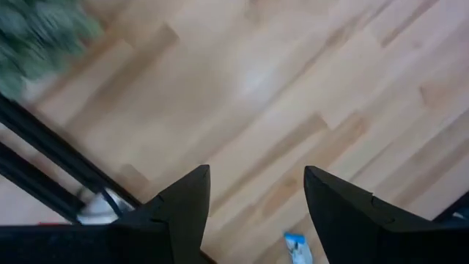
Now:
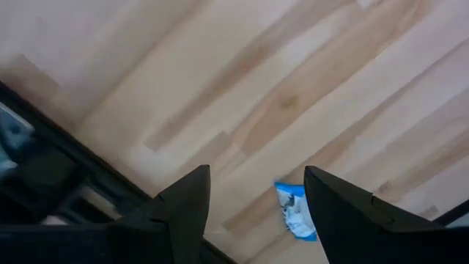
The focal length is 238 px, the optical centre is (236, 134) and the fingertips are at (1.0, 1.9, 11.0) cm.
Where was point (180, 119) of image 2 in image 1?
[222, 198]
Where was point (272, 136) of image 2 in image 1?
[282, 203]
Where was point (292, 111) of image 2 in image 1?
[293, 188]
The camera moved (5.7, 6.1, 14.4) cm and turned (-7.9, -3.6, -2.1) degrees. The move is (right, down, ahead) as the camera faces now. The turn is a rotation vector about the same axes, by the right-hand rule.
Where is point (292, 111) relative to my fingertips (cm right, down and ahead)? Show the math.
In image 1: (293, 188)
Lens distortion: small
With the camera's turn undone = (293, 188) rotated by (7.9, 3.6, 2.1) degrees = (306, 157)
Parallax in y = 157 − 111 = 46 px
Pixels from centre = 157 − 134 = 23 px
Depth = (focal length × move down − pixels from centre × move ahead) / parallax = (238 × 6.1 − 23 × 14.4) / 46 = (1451.8 − 331.2) / 46 = 1120.6 / 46 = 24.4 cm
Right of the camera = (x − centre x) × depth / focal length = (292 − 236) × 24.4 / 238 = 5.7 cm
Down from the camera = (y − centre y) × depth / focal length = (111 − 134) × 24.4 / 238 = -2.4 cm
From the fingertips = (right, down, depth) − fingertips = (5.7, -2.4, 24.4) − (1.0, 1.9, 11.0) = (4.7, -4.3, 13.4) cm
Would the fingertips close on that exact spot? no
